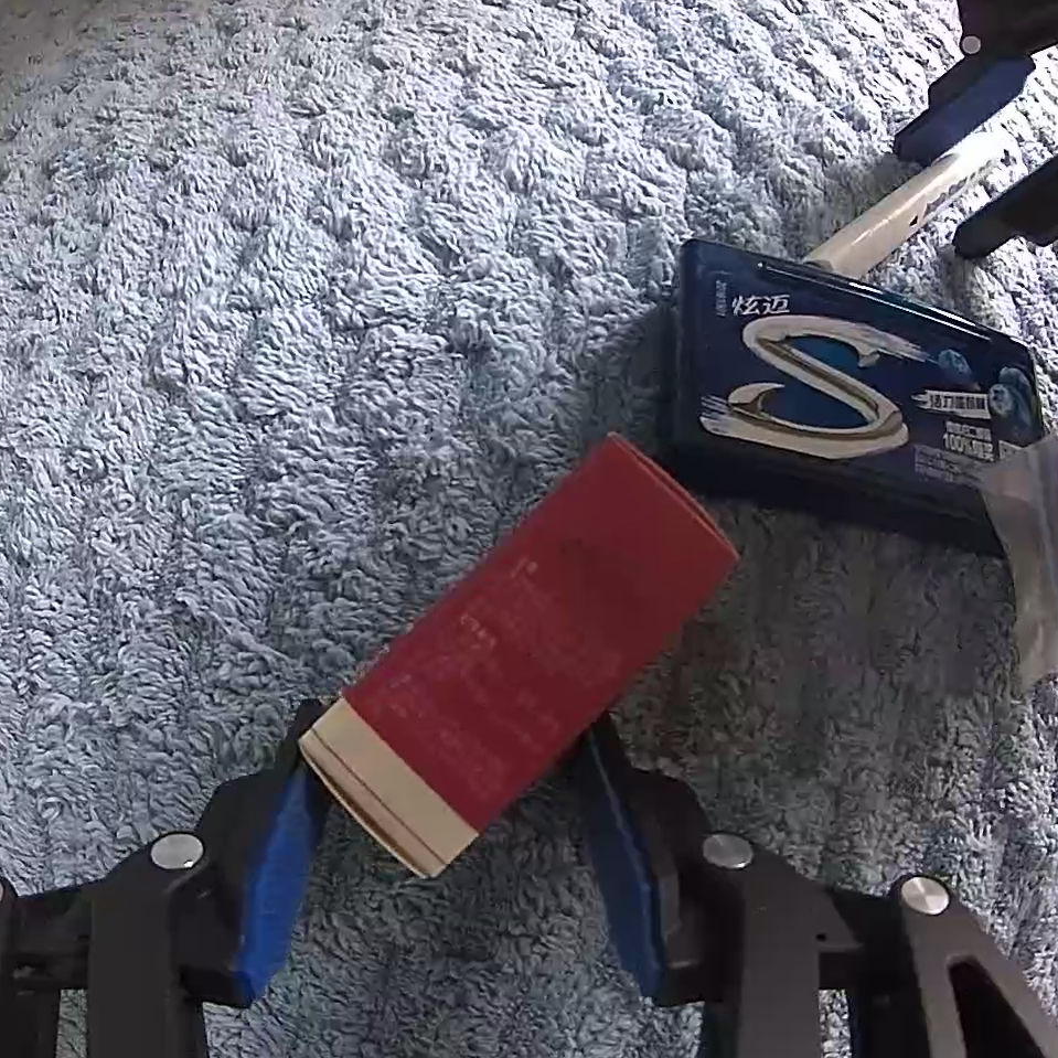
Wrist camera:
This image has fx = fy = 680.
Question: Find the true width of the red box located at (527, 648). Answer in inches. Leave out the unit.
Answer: 1.1

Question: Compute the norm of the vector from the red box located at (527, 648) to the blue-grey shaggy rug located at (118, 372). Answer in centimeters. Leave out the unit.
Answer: 11.9

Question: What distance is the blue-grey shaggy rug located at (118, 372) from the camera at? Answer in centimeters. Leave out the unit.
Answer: 14.5

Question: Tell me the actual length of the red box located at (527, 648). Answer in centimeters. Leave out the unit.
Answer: 6.8

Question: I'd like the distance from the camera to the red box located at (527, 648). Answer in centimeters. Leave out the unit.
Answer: 9.5

